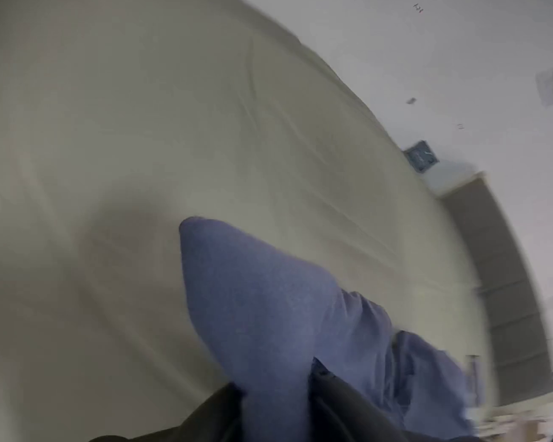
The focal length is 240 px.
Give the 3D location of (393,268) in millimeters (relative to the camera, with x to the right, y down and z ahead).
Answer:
(163, 63, 305)

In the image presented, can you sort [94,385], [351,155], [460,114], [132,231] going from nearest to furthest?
[94,385]
[132,231]
[351,155]
[460,114]

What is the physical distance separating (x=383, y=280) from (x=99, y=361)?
0.290m

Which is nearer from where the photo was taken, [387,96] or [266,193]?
[266,193]

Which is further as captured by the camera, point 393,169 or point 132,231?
point 393,169

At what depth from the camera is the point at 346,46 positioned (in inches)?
31.16

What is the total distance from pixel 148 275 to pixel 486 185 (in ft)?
4.839

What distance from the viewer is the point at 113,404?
79mm

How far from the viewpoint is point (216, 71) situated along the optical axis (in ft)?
0.904

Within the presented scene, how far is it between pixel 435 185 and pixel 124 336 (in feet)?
5.092

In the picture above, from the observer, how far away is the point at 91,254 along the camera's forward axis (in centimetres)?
11.1

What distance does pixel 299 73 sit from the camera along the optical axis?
1.605 ft

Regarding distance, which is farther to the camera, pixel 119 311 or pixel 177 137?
pixel 177 137

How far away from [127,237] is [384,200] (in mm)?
396

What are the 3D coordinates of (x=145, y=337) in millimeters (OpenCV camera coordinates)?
(-72, 61, 108)

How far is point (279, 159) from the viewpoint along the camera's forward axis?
0.255 m

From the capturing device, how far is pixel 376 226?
0.327 meters

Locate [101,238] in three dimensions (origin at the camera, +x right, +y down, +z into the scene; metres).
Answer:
(-0.103, 0.007, 0.118)

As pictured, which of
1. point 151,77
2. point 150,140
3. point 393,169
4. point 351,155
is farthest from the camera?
point 393,169

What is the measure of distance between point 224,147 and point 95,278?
0.504 ft

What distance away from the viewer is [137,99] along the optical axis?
0.585ft

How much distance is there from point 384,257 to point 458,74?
106.8 cm

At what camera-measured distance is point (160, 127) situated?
18.1 centimetres
